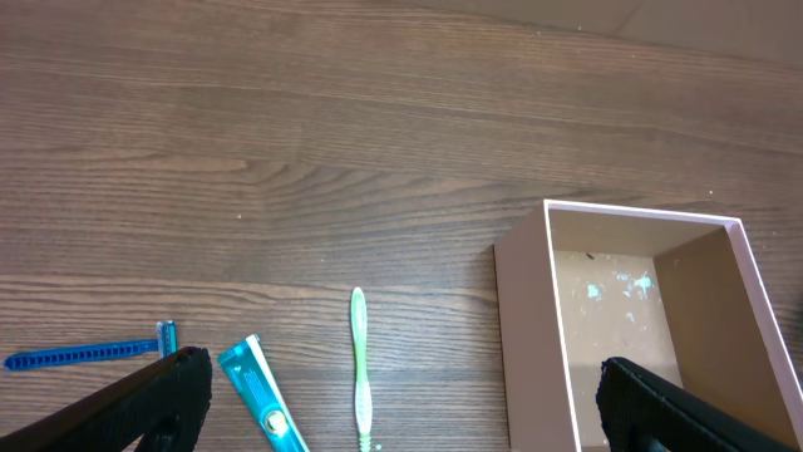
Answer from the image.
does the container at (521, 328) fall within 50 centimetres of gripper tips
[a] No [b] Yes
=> b
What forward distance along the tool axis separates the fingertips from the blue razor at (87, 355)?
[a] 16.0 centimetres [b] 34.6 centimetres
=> a
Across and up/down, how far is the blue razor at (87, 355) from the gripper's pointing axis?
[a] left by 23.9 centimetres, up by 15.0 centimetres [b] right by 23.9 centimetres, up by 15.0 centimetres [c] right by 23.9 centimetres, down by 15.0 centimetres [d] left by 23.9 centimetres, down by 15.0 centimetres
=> d
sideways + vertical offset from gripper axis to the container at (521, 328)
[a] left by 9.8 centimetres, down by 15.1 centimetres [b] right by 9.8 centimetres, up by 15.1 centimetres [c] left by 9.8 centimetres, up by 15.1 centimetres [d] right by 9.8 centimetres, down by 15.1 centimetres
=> d
